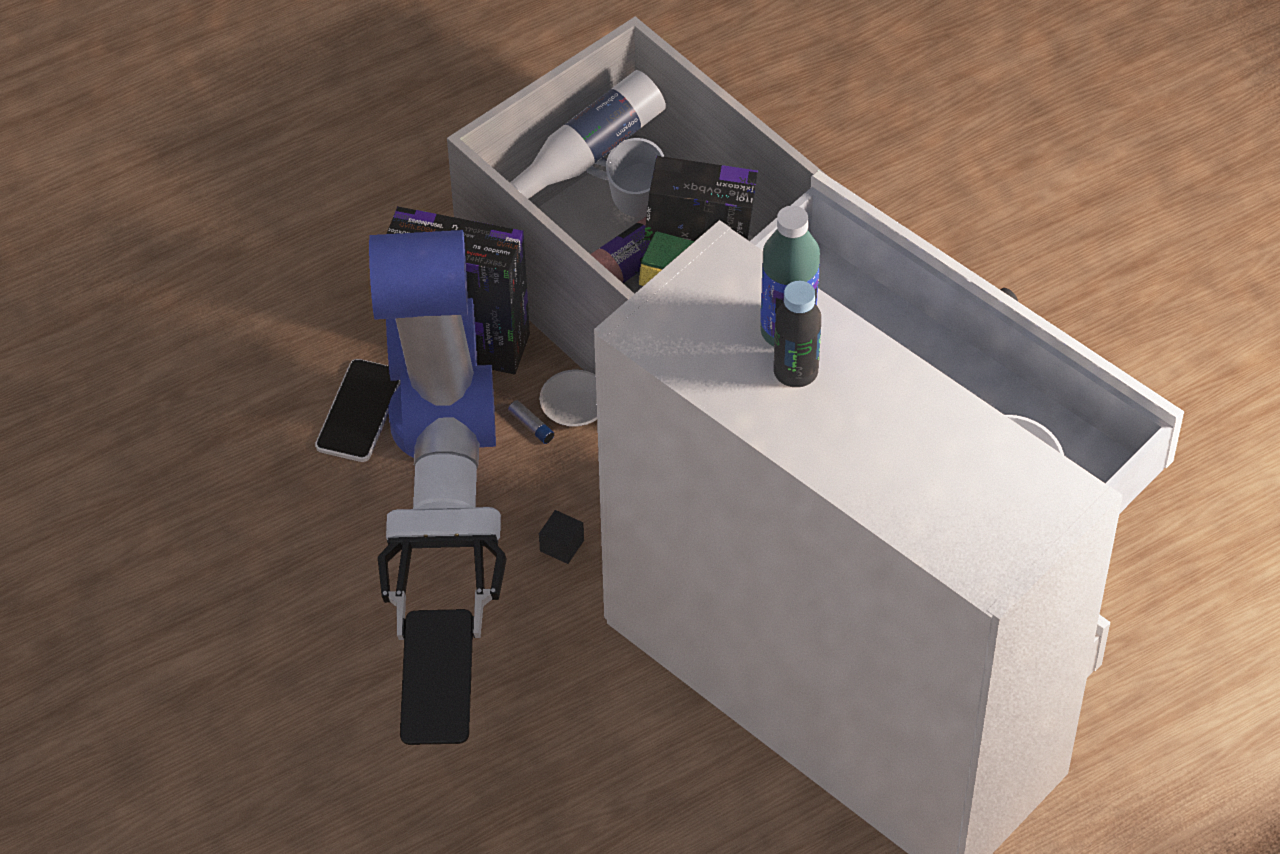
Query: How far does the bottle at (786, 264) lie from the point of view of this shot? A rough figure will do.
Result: From the viewpoint of this photo, the bottle at (786, 264) is 310 centimeters away.
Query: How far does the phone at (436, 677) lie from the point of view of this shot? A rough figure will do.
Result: From the viewpoint of this photo, the phone at (436, 677) is 337 centimeters away.
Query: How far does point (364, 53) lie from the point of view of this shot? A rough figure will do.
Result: From the viewpoint of this photo, point (364, 53) is 419 centimeters away.
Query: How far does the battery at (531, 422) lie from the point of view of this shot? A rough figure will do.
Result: From the viewpoint of this photo, the battery at (531, 422) is 381 centimeters away.
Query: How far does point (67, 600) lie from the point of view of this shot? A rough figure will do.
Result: From the viewpoint of this photo, point (67, 600) is 368 centimeters away.
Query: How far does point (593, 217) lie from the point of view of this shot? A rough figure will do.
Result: From the viewpoint of this photo, point (593, 217) is 401 centimeters away.
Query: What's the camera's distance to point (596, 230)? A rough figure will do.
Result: The z-distance from the camera to point (596, 230) is 400 centimeters.
